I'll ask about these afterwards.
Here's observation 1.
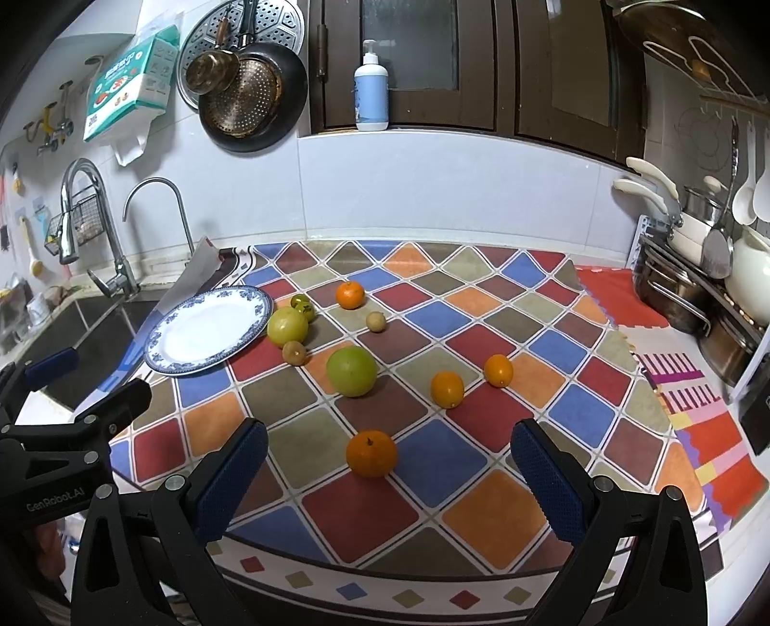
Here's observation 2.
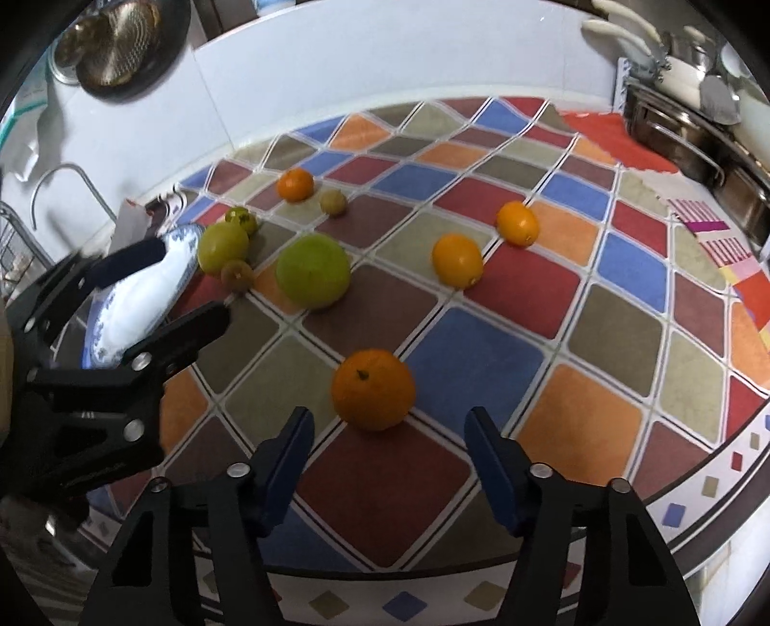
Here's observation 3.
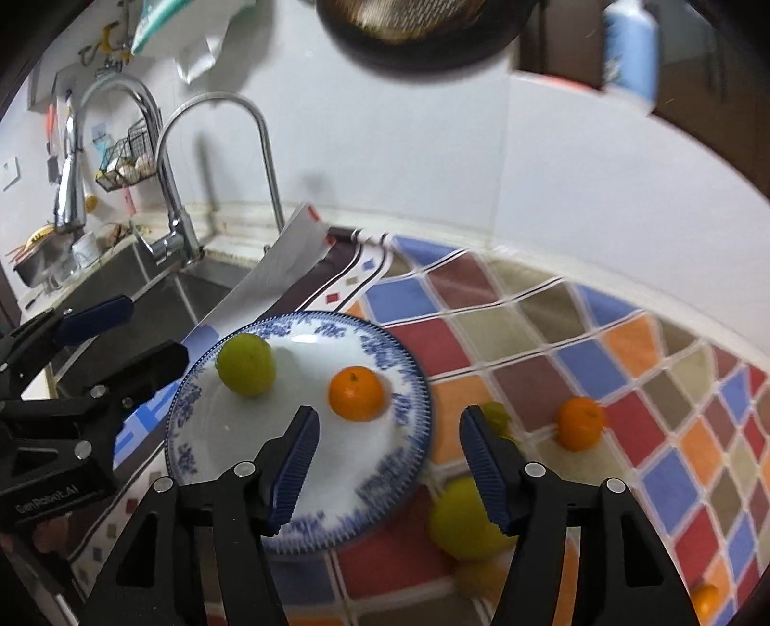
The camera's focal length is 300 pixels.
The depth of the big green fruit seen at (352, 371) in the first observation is 27.3 cm.
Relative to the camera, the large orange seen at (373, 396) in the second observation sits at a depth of 12.8 cm.
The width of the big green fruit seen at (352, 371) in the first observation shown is 4.8 cm.
